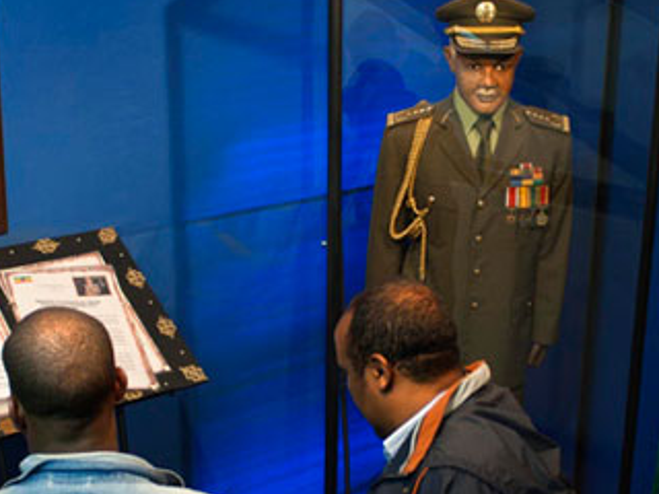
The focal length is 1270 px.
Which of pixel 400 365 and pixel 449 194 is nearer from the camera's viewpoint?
pixel 400 365

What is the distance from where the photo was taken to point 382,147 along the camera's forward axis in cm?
343

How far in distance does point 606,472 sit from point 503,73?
122cm

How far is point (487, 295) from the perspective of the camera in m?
3.49

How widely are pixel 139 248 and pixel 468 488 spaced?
67.3 inches

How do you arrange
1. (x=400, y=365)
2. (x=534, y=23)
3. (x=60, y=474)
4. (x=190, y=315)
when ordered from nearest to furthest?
1. (x=60, y=474)
2. (x=400, y=365)
3. (x=534, y=23)
4. (x=190, y=315)

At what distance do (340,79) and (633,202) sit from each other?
33.5 inches

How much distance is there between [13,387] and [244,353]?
76.0 inches

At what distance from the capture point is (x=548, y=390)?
3615 millimetres

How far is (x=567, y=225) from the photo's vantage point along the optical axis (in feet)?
11.4

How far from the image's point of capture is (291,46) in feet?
13.0

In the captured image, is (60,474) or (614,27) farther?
(614,27)

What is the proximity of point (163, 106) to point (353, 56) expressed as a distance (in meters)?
0.73

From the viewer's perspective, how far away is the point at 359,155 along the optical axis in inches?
135

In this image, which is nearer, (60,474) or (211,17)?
(60,474)

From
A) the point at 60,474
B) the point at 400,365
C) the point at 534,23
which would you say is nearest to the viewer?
the point at 60,474

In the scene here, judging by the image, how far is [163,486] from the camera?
2.17 metres

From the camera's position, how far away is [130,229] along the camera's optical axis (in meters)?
3.78

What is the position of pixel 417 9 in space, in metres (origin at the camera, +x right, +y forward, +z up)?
(0.22, 3.24, 0.61)

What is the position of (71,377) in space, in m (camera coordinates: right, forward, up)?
(-0.45, 2.19, -0.23)

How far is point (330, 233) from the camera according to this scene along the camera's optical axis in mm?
3370

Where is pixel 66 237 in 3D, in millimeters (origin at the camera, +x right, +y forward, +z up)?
(-738, 3555, 26)

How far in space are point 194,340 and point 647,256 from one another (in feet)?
4.80
